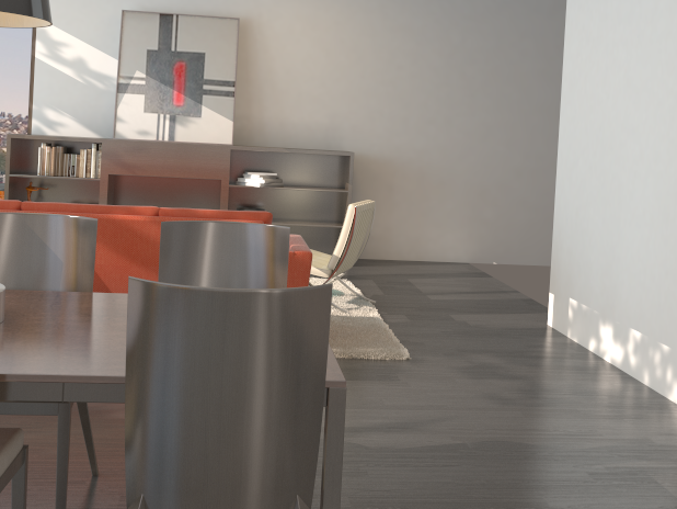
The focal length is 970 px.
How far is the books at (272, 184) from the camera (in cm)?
993.6
